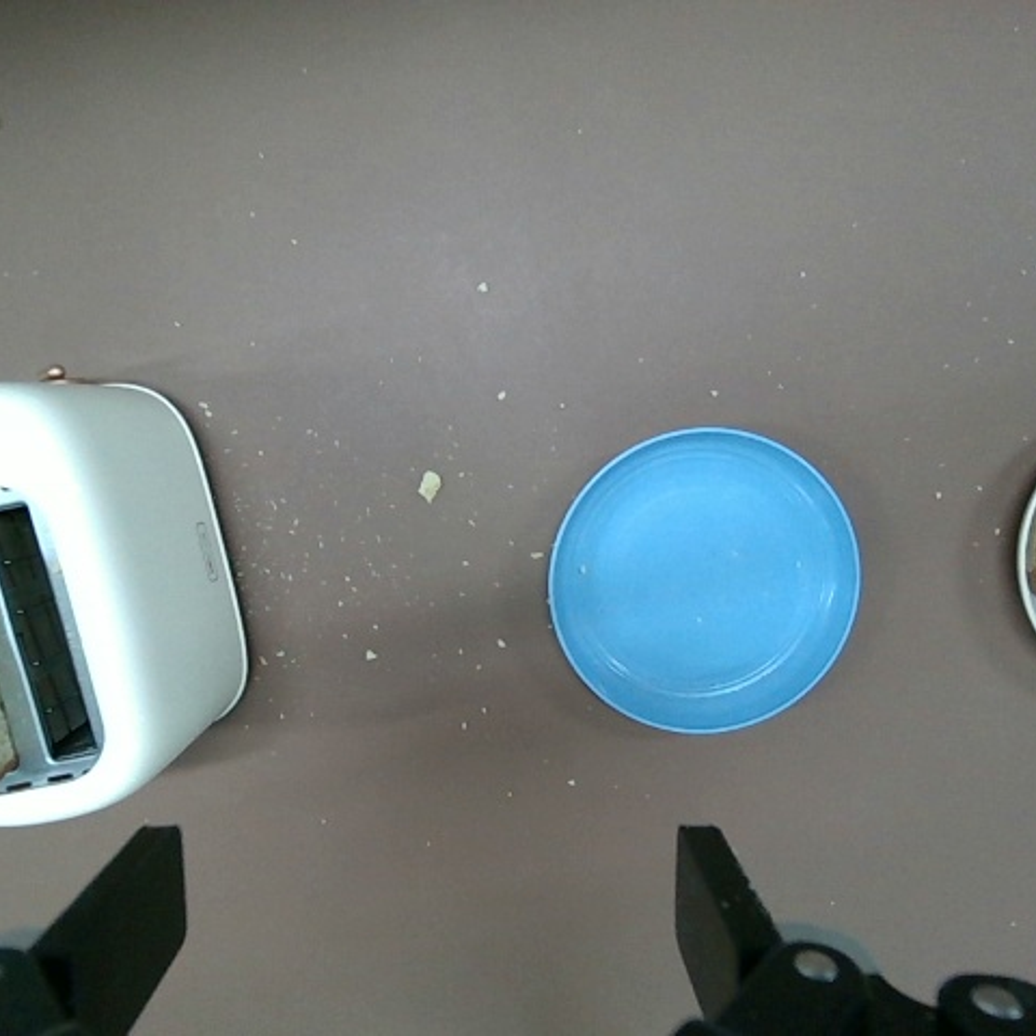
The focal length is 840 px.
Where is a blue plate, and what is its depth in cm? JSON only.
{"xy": [706, 577], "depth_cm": 55.0}
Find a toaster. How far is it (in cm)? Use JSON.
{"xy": [63, 486], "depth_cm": 39.8}
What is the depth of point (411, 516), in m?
0.555
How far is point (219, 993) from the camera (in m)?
0.604
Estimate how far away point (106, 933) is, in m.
0.119
